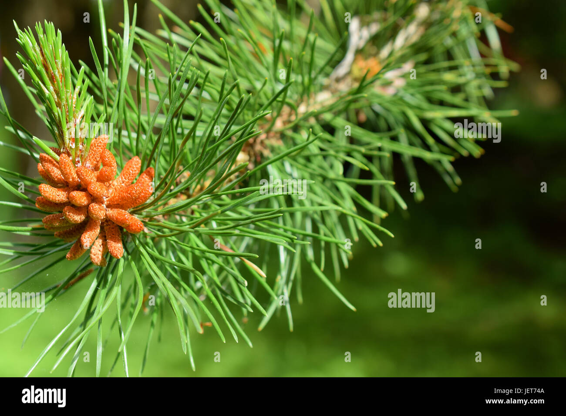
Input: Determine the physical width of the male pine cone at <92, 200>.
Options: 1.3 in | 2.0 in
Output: 1.3 in
